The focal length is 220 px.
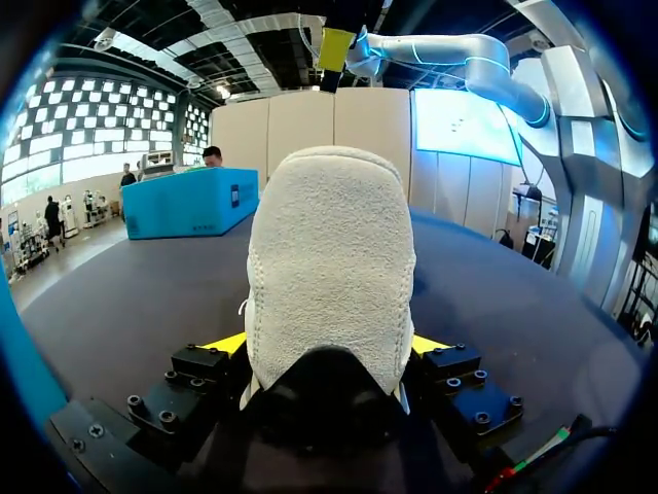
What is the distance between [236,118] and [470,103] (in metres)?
2.52

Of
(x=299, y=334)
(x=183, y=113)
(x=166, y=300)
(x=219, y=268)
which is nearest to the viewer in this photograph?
(x=299, y=334)

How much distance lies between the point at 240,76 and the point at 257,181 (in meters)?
5.80

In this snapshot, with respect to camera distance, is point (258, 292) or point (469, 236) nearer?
point (258, 292)

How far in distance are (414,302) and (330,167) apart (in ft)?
0.57

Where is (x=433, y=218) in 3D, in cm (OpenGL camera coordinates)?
(34.4, 10.8, -64.2)

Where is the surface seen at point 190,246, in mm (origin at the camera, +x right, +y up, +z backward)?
(-255, 10, -348)

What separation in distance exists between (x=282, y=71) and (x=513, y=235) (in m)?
6.05

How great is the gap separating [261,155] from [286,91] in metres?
4.12

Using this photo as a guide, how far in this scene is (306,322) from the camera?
0.08 metres

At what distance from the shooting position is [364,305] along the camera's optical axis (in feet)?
0.25

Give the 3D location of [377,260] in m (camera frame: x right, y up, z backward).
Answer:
(0.019, -0.003, -0.079)

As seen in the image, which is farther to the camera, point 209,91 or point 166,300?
point 209,91

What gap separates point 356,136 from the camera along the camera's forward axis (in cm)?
202.2

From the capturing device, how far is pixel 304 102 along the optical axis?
1.97m

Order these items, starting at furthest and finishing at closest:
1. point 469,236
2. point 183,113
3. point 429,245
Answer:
point 183,113 → point 469,236 → point 429,245

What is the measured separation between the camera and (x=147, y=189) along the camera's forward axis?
0.35m

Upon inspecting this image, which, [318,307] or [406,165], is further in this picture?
[406,165]

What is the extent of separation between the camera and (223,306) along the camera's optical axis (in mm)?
191

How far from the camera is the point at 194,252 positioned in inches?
12.70

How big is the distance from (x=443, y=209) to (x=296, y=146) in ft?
5.92

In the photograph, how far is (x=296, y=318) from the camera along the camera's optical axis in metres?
0.08

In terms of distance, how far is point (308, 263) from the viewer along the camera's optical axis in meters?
0.08
